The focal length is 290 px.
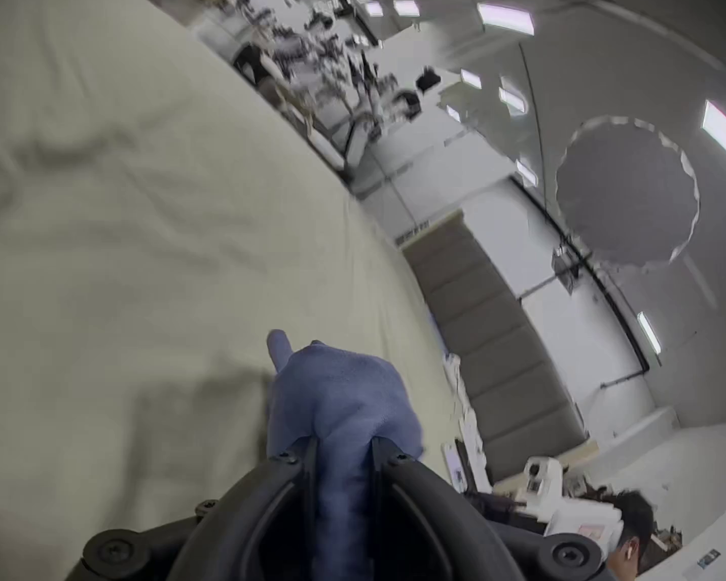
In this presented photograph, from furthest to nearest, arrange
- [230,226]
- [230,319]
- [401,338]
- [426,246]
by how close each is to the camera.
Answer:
[426,246] > [401,338] > [230,226] > [230,319]

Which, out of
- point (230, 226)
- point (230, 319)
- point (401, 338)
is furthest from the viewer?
point (401, 338)

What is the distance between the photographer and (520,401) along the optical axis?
0.88 meters

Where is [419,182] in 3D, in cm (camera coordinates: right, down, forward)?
(70.3, -134.2, 339.7)

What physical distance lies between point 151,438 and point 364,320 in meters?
0.48

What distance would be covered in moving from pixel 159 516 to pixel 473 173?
3535 mm

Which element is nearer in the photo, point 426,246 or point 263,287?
point 263,287

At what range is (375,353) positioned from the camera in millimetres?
544

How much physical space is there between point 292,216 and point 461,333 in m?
0.85

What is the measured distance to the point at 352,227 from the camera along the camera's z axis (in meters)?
0.99

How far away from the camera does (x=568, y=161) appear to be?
1.25m

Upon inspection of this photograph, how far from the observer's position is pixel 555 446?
2.423 ft

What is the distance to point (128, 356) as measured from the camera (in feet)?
0.46

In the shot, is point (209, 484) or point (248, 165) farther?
point (248, 165)

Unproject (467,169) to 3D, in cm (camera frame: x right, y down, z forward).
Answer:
(122.2, -142.7, 306.9)

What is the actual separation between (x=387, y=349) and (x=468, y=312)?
0.65 meters

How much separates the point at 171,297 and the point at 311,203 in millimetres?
567

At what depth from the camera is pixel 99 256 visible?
14.9 centimetres

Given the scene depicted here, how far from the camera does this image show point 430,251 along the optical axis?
139.8 cm

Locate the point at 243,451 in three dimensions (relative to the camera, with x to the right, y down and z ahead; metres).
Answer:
(-0.089, 0.119, 0.180)

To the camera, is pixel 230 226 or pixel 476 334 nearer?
pixel 230 226

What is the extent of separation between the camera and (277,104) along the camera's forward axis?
1274 mm

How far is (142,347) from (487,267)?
4.135 feet
